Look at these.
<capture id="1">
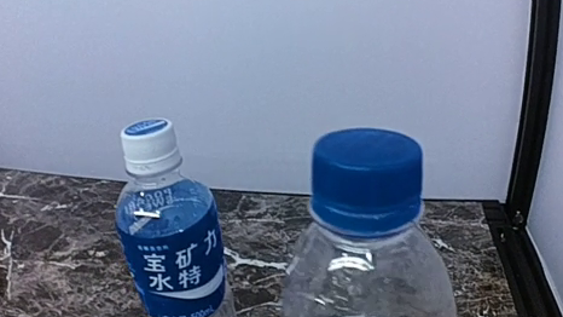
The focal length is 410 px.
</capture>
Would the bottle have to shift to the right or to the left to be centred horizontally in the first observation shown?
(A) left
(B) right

(B) right

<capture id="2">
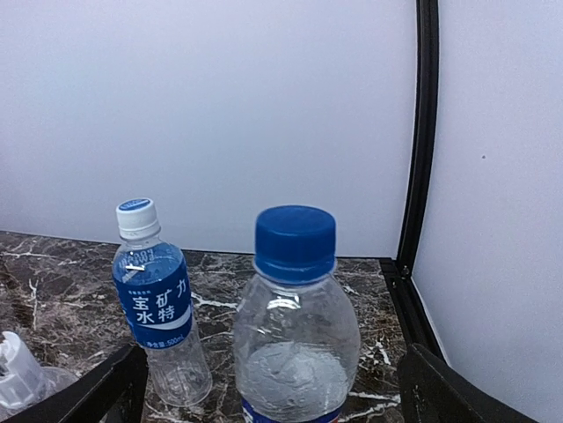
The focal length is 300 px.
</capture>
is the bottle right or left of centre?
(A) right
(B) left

(B) left

